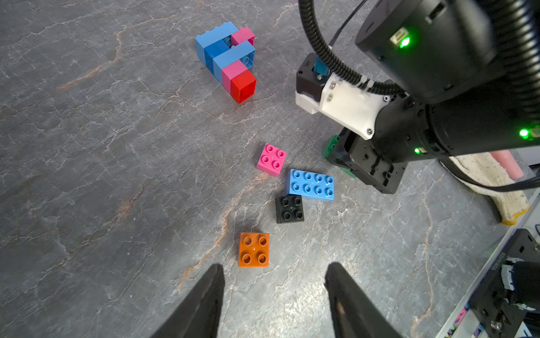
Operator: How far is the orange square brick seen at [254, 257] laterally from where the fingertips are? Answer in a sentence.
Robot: To be in line with the orange square brick seen at [254, 257], the fingertips should slide 0.8 inches left.
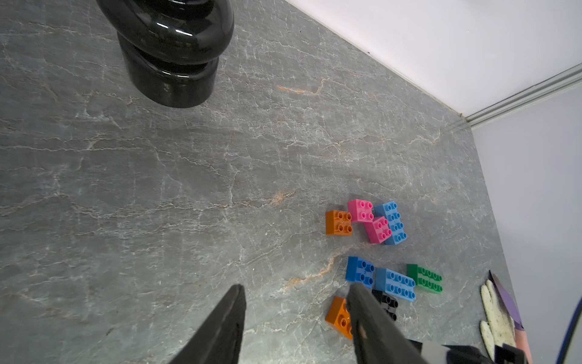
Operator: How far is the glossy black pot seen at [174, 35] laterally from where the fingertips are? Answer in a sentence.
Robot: To be in line with the glossy black pot seen at [174, 35], the fingertips should slide 3.8 inches left.
